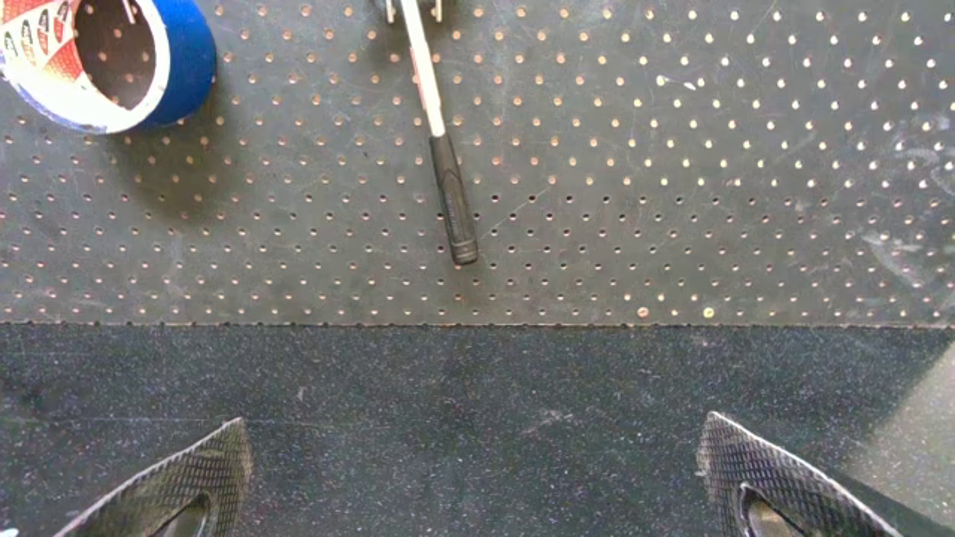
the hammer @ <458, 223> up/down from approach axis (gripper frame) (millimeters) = 54 down
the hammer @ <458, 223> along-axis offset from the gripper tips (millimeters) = 236
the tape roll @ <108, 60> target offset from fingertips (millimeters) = 233 left; 47 up; 252 forward
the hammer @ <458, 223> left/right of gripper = left
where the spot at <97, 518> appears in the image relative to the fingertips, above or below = below
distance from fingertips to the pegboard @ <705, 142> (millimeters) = 296
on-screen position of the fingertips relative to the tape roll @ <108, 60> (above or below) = below
